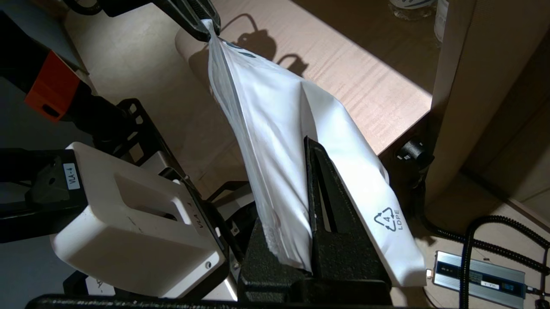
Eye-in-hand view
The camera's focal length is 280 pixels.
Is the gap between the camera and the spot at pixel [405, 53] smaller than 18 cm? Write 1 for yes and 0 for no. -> 0
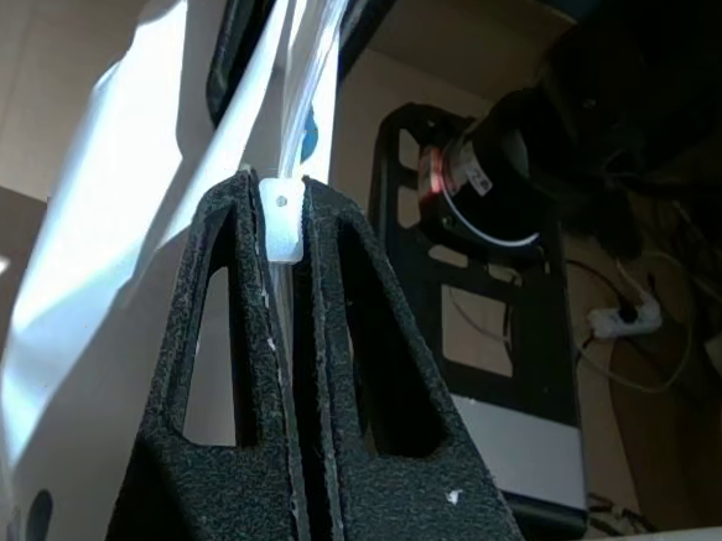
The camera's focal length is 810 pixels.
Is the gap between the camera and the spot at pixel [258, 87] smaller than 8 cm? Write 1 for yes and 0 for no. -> 0
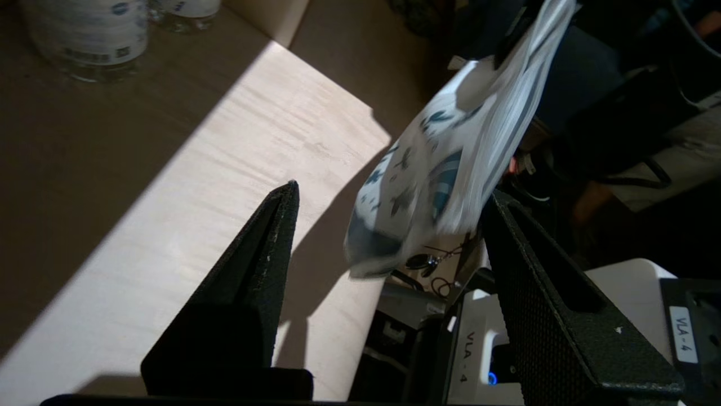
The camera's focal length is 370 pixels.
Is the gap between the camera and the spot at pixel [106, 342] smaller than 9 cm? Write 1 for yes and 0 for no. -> 0
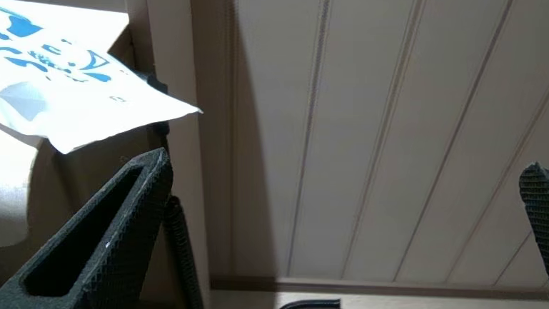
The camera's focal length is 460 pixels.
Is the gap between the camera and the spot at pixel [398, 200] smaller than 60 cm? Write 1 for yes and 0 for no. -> 0
